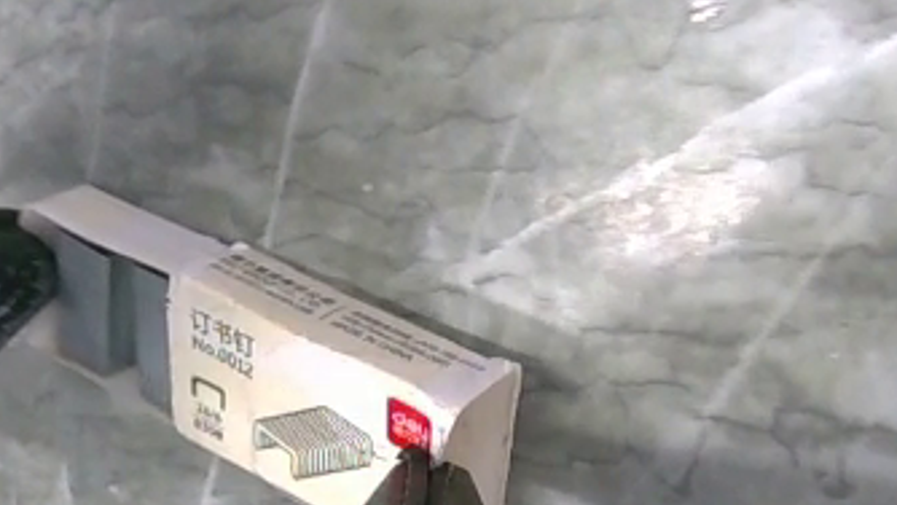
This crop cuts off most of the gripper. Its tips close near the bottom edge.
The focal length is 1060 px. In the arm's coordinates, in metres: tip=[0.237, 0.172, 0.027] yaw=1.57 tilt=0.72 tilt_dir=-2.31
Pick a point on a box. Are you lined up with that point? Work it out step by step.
Box: pixel (302, 382)
Going straight down, the gripper lands at: (490, 443)
Offset right in the picture ~ -0.021 m
Offset up in the picture ~ 0.012 m
Picture right, in the arm's axes = (cos(yaw), sin(yaw)) = (cos(1.57), sin(1.57)) = (0.001, 1.000)
Picture up, in the arm's axes = (-sin(yaw), cos(yaw)) = (-1.000, 0.001)
Move = offset right * picture right + offset up * picture up = -0.021 * (0.001, 1.000) + 0.012 * (-1.000, 0.001) = (-0.012, -0.021) m
Target = tip + move = (0.237, 0.172) + (-0.012, -0.021) = (0.225, 0.151) m
Length of the move = sqrt((-0.012)**2 + (-0.021)**2) = 0.024 m
Lined up (within 0.02 m)? 0.024 >= 0.02, so no
